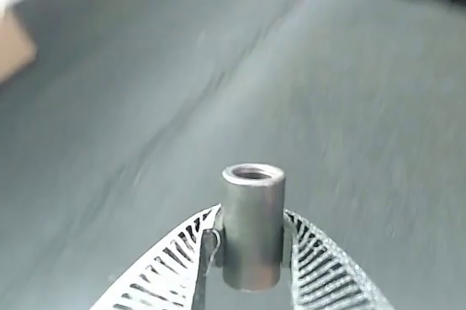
Prompt: Determine whether the upright sleeve located at x=253, y=246 is narrower than 4 cm.
Response: Yes

Prompt: What would the upright sleeve located at x=253, y=246 measure tip to tip, in centimeters?
Response: 4.1

Prompt: Range to the upright sleeve located at x=253, y=246, in centimeters?
Response: 11.9

